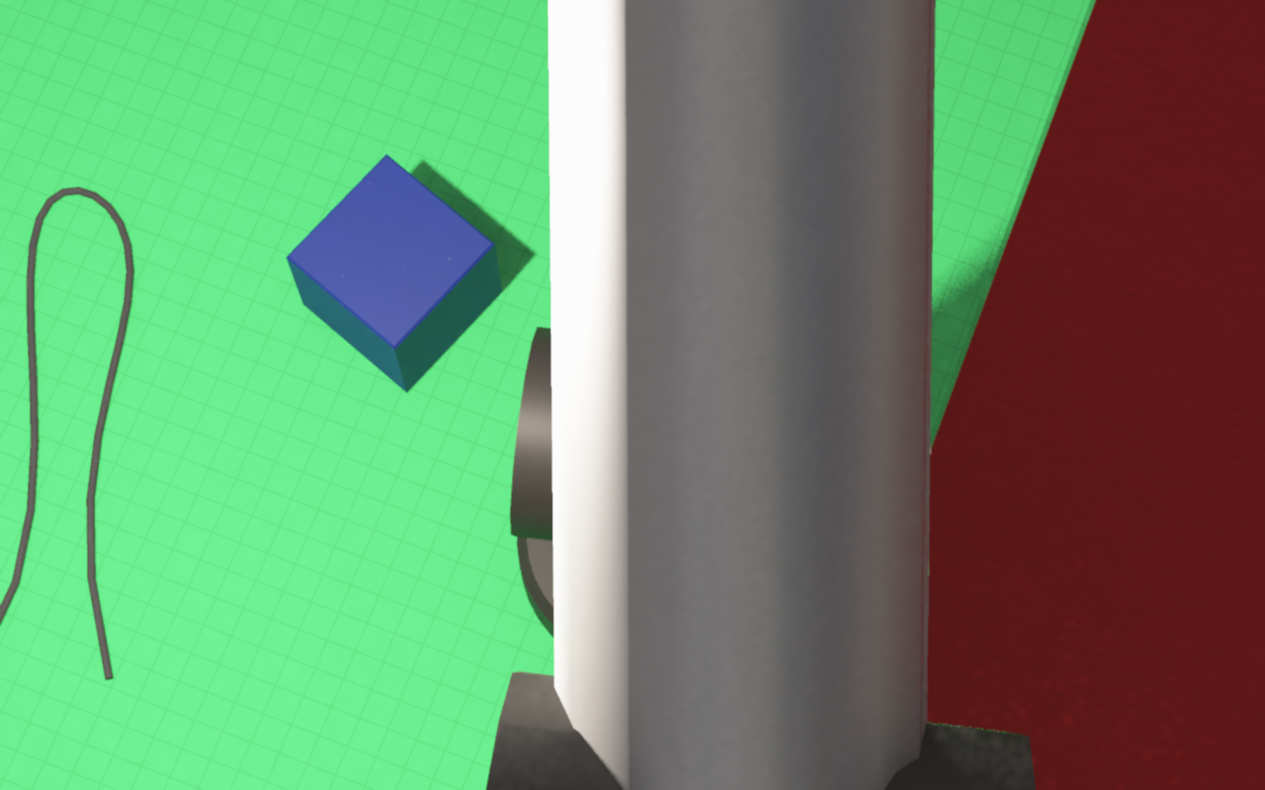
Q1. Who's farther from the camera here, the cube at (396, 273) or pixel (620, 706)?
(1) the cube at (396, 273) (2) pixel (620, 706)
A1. (1) the cube at (396, 273)

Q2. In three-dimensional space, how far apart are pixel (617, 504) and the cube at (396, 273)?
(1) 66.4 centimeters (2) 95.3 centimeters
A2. (1) 66.4 centimeters

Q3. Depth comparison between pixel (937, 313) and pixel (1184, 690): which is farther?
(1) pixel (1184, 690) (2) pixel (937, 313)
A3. (1) pixel (1184, 690)

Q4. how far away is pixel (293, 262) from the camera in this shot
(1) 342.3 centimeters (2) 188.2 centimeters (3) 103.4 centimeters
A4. (3) 103.4 centimeters

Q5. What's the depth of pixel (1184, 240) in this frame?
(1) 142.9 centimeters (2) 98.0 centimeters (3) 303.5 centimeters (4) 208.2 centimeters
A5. (4) 208.2 centimeters

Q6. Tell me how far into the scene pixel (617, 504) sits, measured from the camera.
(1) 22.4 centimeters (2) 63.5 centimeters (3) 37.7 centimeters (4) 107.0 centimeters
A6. (3) 37.7 centimeters

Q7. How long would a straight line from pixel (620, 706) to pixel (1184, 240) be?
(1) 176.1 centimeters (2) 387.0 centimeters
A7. (1) 176.1 centimeters

